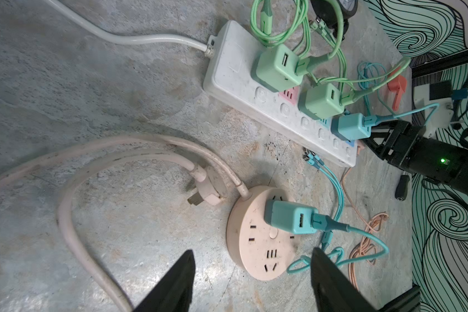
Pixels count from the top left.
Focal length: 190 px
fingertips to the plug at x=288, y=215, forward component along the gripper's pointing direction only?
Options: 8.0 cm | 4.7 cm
8.0 cm
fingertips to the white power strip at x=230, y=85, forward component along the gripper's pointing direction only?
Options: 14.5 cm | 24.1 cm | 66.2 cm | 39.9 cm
14.5 cm
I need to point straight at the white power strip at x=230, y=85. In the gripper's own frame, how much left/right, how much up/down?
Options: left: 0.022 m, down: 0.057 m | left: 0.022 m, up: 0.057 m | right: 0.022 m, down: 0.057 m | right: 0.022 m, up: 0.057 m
left: 0.022 m, up: 0.057 m
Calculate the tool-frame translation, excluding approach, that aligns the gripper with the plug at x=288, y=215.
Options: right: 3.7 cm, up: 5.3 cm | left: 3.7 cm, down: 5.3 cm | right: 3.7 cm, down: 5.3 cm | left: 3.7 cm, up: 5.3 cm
right: 3.7 cm, down: 5.3 cm
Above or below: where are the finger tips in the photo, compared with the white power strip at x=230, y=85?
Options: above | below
below
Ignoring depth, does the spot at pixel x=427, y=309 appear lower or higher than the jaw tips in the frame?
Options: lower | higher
lower
